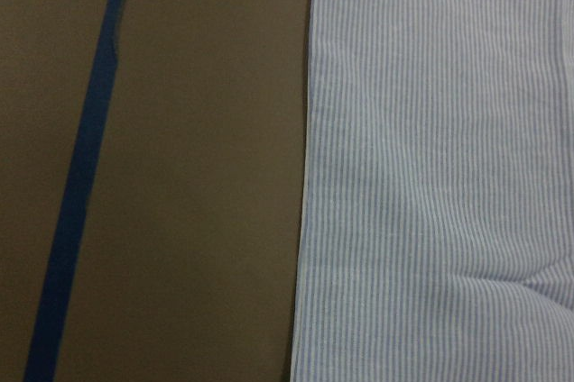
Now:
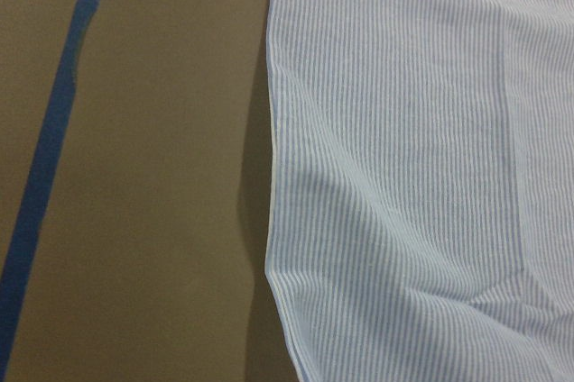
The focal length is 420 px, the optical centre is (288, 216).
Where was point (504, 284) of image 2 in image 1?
[563, 262]
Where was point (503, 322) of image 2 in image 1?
[560, 302]
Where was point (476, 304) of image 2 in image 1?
[532, 284]
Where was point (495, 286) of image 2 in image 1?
[553, 264]
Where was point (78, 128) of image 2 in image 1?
[121, 100]
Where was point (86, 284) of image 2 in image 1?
[134, 260]
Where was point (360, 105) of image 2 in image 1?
[410, 75]
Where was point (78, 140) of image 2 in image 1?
[121, 112]
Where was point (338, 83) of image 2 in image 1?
[387, 52]
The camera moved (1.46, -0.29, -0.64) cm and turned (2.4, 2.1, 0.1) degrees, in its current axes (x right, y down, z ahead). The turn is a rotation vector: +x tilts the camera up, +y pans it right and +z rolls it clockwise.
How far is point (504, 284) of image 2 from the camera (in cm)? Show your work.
Match in image 1: (563, 262)
Lens distortion: small
Corrected for the turn = (563, 262) rotated by (-2.4, -2.1, -0.1) degrees = (543, 278)
Disparity in x = 543 - 504 = 39 px
Pixels from centre = 543 - 288 = 255 px
Depth = (focal length · move right - pixels from centre · move ahead) / disparity = (420 · 1.46 - 255 · (-0.64)) / 39 = (613.2 - (-163.2)) / 39 = 776.4 / 39 = 19.9 cm
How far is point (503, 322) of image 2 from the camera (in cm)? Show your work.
Match in image 1: (560, 302)
Lens distortion: small
Corrected for the turn = (560, 302) rotated by (-2.4, -2.1, -0.1) degrees = (541, 318)
Disparity in x = 541 - 503 = 38 px
Pixels from centre = 541 - 288 = 253 px
Depth = (focal length · move right - pixels from centre · move ahead) / disparity = (420 · 1.46 - 253 · (-0.64)) / 38 = (613.2 - (-161.92)) / 38 = 775.12 / 38 = 20.4 cm
